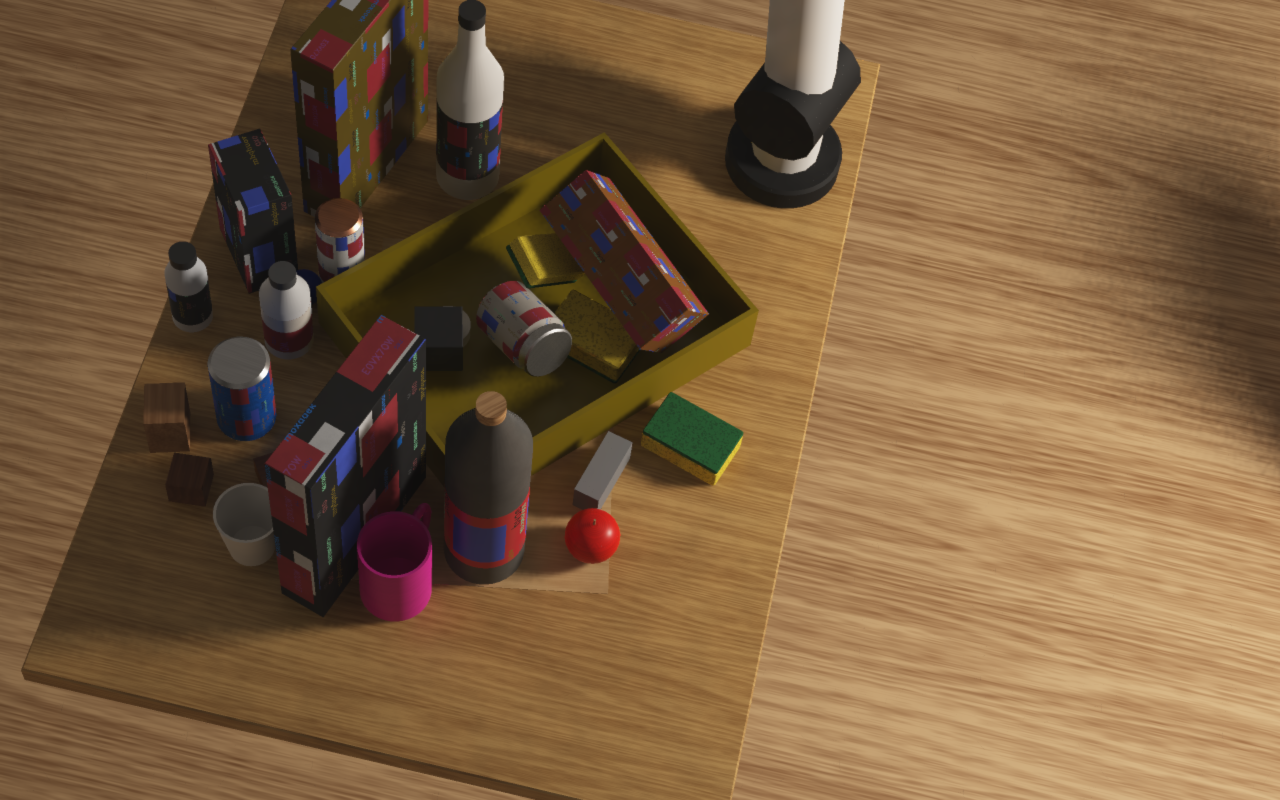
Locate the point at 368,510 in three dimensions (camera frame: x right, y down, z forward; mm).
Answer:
(-284, 116, 2289)

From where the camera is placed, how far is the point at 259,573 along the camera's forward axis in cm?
235.3

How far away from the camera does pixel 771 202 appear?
2644mm

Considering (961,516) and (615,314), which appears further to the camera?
(961,516)

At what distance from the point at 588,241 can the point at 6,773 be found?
1.337 metres

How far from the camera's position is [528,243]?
2482mm

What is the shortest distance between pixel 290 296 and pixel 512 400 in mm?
277

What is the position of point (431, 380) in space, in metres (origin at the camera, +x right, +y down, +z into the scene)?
(-0.237, -0.022, 2.488)

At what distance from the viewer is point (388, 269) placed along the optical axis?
8.240 ft

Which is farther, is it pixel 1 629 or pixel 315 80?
pixel 1 629

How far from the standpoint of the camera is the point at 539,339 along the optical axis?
2415 millimetres

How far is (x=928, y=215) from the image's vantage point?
382.9 centimetres

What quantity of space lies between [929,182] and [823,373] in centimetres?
45.4

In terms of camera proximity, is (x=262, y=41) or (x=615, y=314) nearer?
(x=615, y=314)

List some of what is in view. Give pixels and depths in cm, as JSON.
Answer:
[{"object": "can", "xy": [242, 388], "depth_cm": 233.1}, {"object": "box", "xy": [252, 206], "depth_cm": 239.4}]

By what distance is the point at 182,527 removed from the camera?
2373 mm

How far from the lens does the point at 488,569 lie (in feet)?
7.667

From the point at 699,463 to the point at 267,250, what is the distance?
0.544 m
